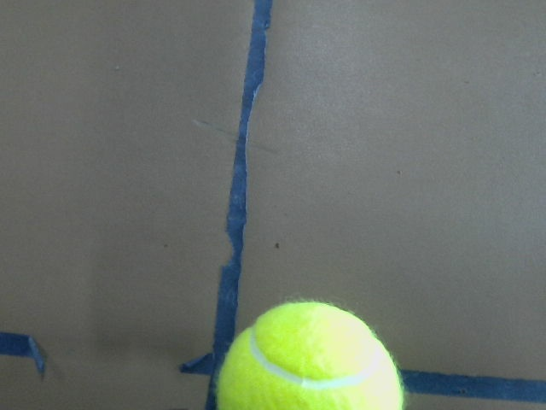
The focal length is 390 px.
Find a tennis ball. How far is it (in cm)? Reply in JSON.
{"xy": [308, 356], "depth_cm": 13.1}
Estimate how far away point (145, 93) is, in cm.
21.6
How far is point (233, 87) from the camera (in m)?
0.217
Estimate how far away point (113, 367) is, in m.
0.187
